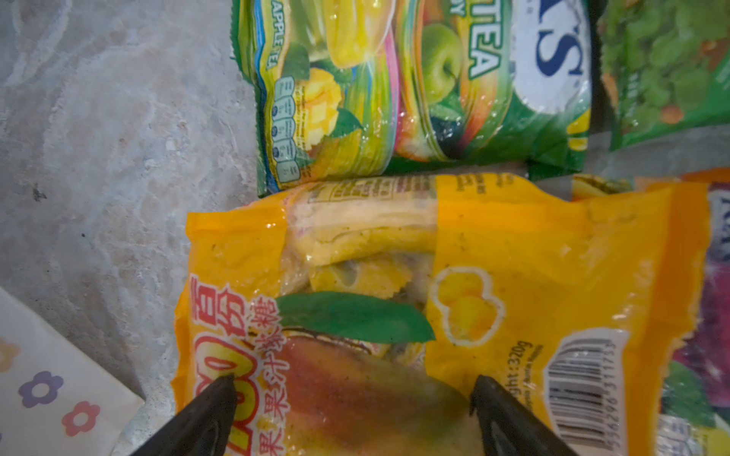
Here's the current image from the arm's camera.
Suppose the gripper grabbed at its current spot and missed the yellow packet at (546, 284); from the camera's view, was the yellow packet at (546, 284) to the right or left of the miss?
right
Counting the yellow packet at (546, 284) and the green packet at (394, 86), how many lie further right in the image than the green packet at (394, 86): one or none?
one
